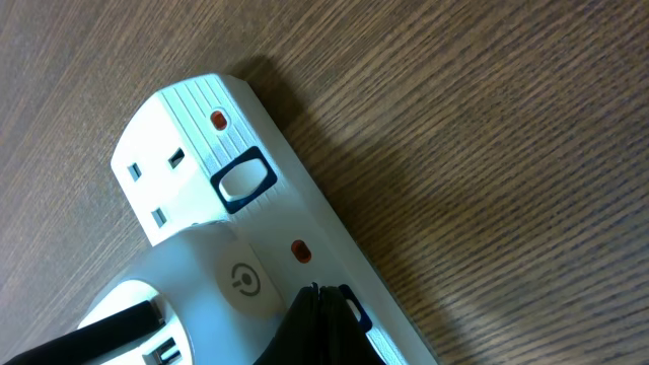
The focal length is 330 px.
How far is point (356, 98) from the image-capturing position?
0.379 ft

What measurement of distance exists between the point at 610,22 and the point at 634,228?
0.053m

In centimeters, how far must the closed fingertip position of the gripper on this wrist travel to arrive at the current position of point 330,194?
4.1

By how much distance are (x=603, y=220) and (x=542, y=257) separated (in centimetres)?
1.8

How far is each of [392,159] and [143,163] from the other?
0.096m

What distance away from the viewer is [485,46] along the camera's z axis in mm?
96

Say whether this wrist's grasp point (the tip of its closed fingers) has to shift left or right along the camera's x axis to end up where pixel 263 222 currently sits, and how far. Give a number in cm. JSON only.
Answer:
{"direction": "left", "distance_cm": 1.9}

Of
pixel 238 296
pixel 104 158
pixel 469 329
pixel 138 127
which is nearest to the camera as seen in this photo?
pixel 238 296

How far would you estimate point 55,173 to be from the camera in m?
0.207

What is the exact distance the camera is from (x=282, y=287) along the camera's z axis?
10.6cm

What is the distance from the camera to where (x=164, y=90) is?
12.2 centimetres

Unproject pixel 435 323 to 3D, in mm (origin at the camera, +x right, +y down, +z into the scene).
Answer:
(38, 47, 109)

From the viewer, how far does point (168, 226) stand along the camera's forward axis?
4.95 inches

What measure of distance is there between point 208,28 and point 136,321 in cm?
12.0

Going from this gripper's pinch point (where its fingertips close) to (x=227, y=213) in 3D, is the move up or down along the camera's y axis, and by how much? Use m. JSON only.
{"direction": "up", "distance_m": 0.024}

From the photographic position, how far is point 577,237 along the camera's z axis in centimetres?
9.0

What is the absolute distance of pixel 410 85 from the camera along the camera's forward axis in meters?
0.107

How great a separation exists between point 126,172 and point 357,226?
0.318 feet

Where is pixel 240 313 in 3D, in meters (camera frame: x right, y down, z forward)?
(-0.020, 0.032, 0.080)

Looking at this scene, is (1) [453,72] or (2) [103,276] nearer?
(1) [453,72]

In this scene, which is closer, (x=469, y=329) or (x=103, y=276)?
(x=469, y=329)

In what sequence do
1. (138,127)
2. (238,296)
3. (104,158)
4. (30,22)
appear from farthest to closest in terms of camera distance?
(30,22) → (104,158) → (138,127) → (238,296)

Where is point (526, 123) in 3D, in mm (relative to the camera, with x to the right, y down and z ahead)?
(59, -17, 93)

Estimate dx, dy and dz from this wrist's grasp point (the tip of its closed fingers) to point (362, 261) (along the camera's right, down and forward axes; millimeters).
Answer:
(14, -8, 16)

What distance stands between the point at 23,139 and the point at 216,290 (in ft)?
0.766

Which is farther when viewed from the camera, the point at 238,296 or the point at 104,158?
the point at 104,158

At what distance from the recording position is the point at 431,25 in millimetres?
103
